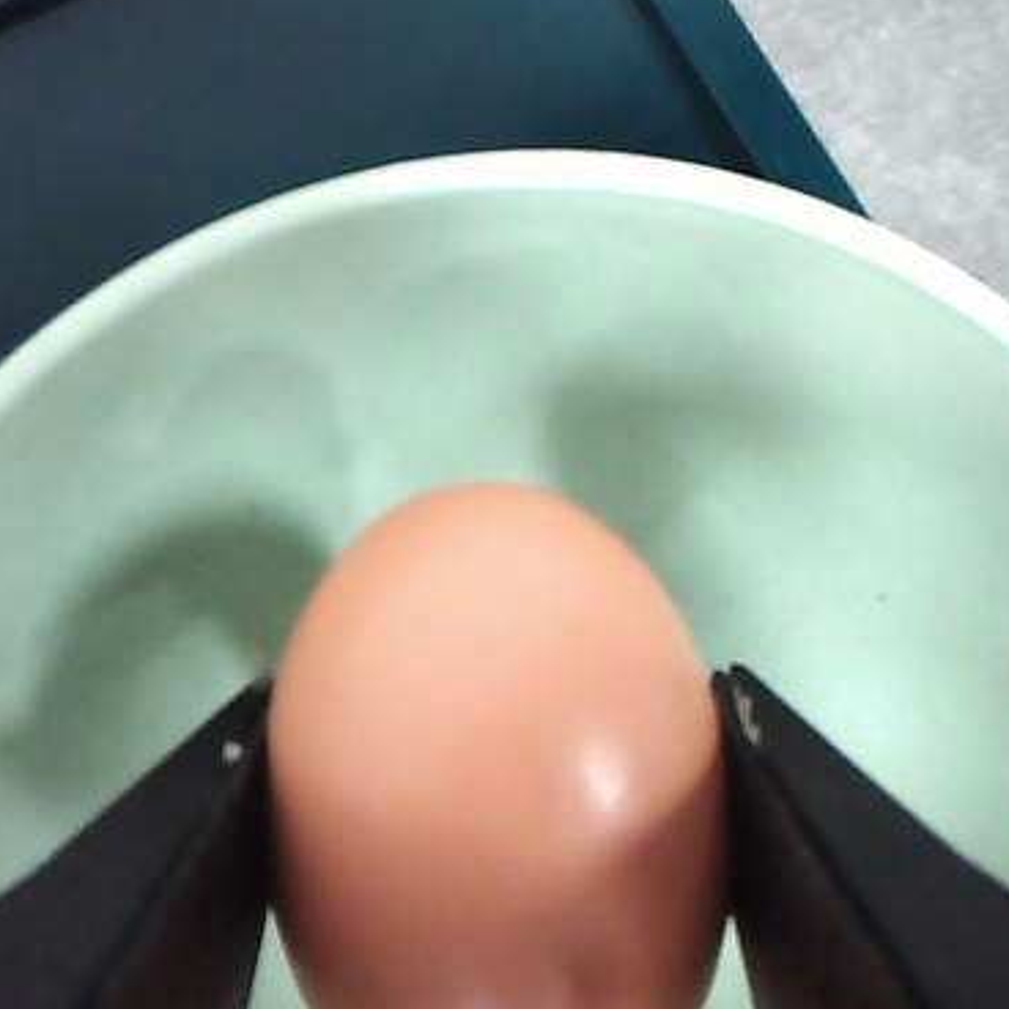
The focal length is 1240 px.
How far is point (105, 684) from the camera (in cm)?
13.7
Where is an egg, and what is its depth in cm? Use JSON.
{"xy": [494, 758], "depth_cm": 9.5}
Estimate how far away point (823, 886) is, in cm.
8.8
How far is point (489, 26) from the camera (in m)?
0.175
